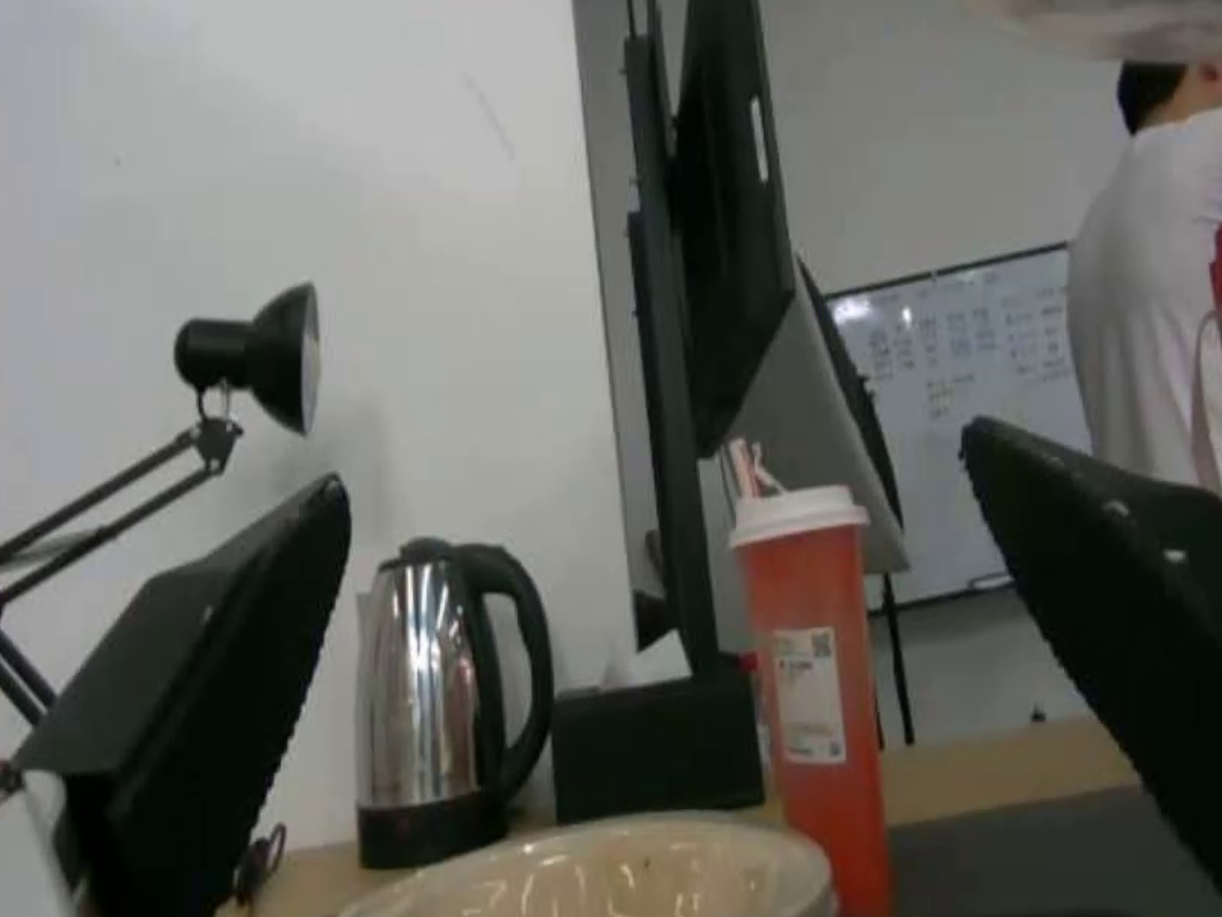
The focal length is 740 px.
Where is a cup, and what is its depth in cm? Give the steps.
Position in the image: (796, 542)
Opposite edges: (764, 709), (873, 702)
Span in pixels = sqrt((873 - 764)^2 + (709 - 702)^2) = 109 px
True span ≈ 6.6 cm
Distance from the camera = focal length * true span / span in pixels = 740 * 6.6 / 109 = 44.8 cm
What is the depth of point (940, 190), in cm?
292.9
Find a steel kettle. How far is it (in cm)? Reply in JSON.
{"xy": [440, 778], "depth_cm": 72.9}
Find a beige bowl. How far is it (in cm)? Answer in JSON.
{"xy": [674, 872], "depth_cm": 36.2}
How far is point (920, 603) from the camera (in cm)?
279.0
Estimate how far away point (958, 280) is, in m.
2.743
